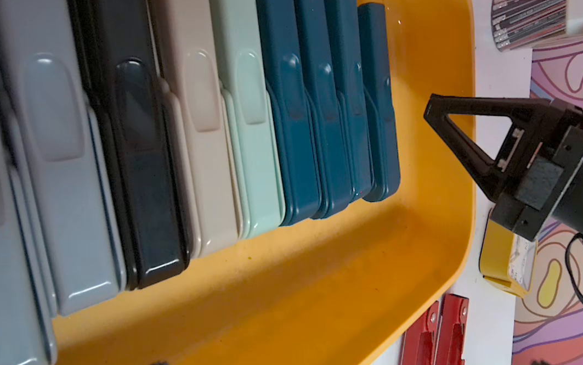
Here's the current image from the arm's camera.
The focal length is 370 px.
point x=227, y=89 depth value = 188 mm
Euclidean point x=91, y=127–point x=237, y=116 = 62 mm
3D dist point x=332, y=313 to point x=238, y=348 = 67 mm
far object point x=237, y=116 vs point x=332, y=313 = point x=332, y=313
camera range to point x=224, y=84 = 189 mm
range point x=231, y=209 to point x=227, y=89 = 56 mm
